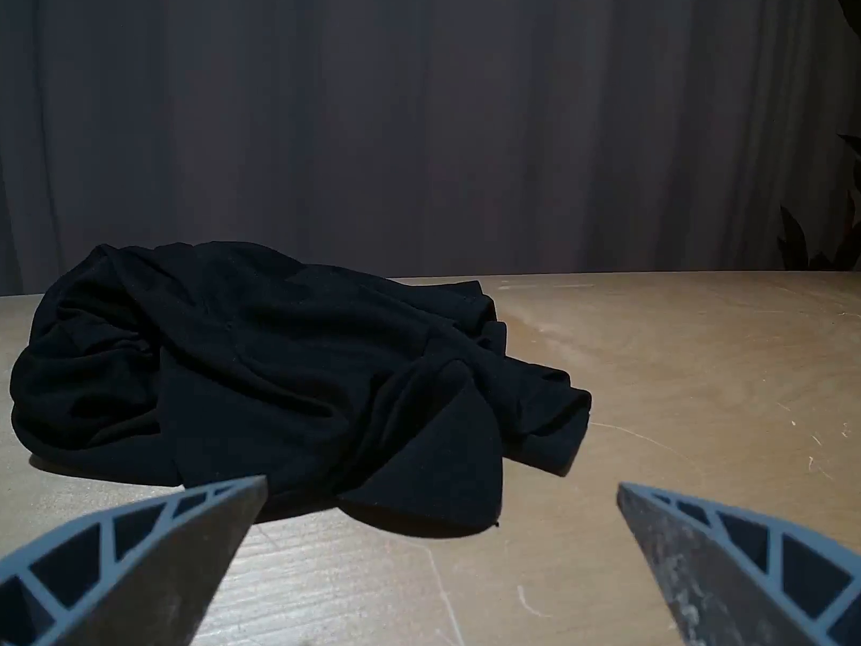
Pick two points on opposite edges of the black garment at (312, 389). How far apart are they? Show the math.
Physical size ~ 27.7 cm
Endpoints: (27, 341), (584, 436)
Size in pixels = sqrt((584 - 27)**2 + (436 - 341)**2) = 565 px
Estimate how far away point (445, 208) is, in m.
1.084
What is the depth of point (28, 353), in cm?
21.8
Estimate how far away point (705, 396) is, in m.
0.325
